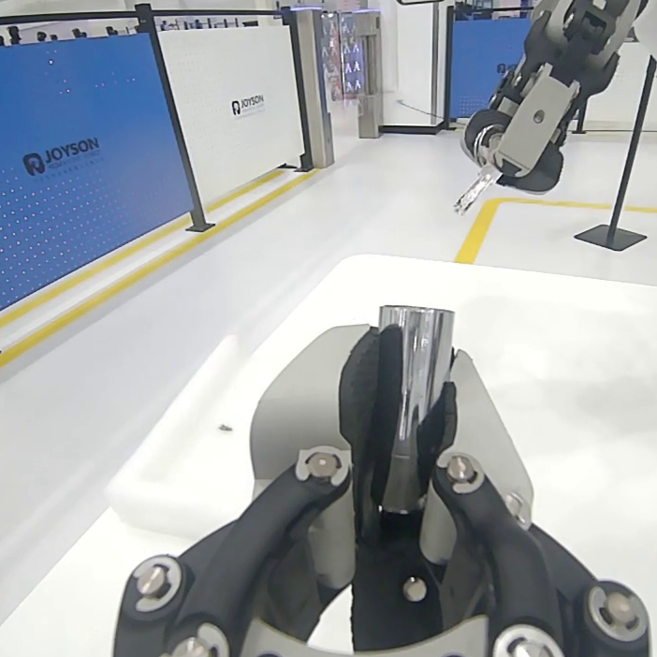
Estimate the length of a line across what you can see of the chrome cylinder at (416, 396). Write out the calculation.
True size ≈ 4.9 cm
Opposite edges: (416, 306), (416, 508)
Size in pixels = 508 − 306 = 202 px
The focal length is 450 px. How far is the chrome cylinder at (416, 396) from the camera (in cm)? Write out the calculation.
Distance = focal length × true size / size in pixels = 450 × 4.9 / 202 = 10.9 cm
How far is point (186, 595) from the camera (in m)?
0.07
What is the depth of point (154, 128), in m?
2.41
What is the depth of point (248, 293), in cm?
212.3
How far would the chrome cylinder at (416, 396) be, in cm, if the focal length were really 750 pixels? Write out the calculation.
Distance = focal length × true size / size in pixels = 750 × 4.9 / 202 = 18.2 cm
